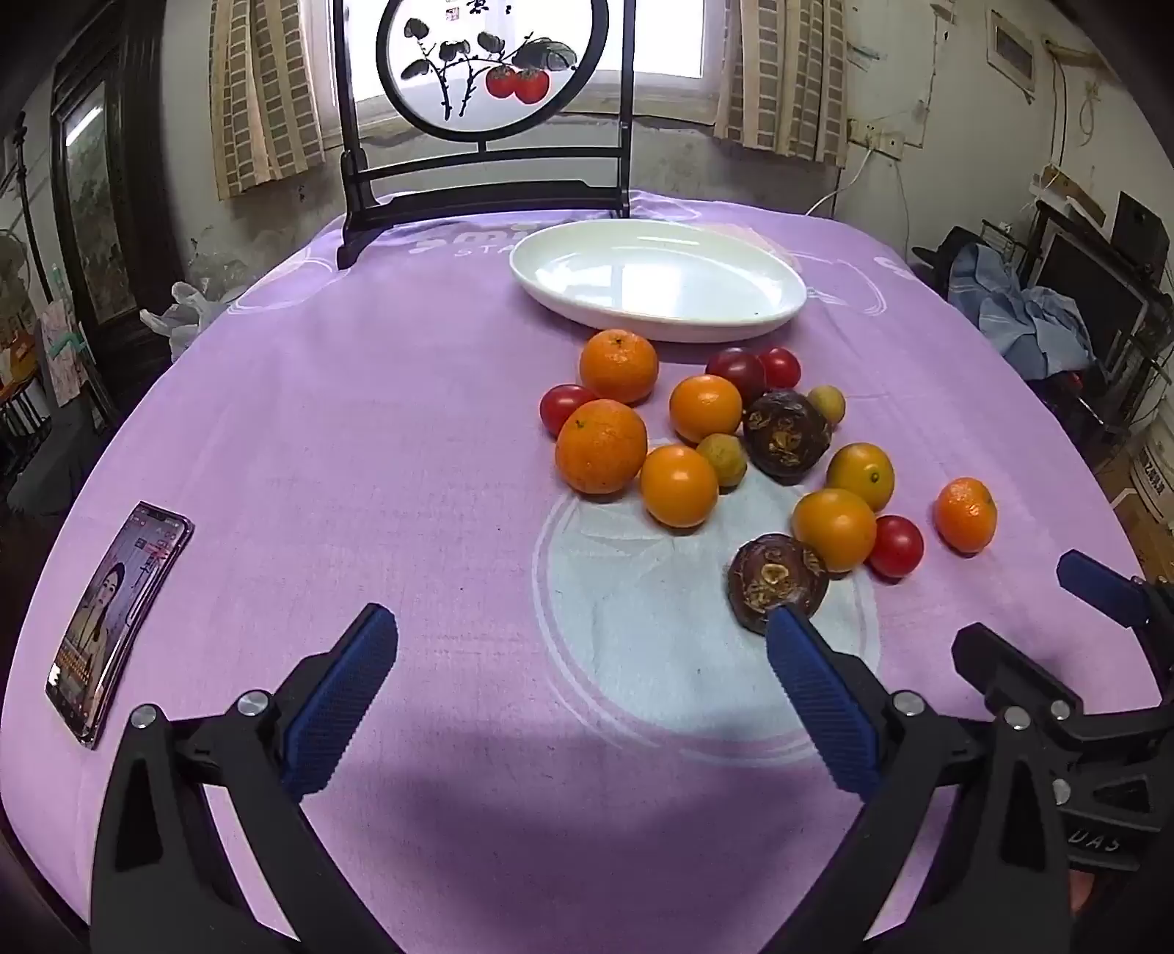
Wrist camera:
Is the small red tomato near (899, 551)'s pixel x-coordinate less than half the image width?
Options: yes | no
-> no
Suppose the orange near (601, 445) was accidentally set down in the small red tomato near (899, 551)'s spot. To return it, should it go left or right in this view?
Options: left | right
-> left
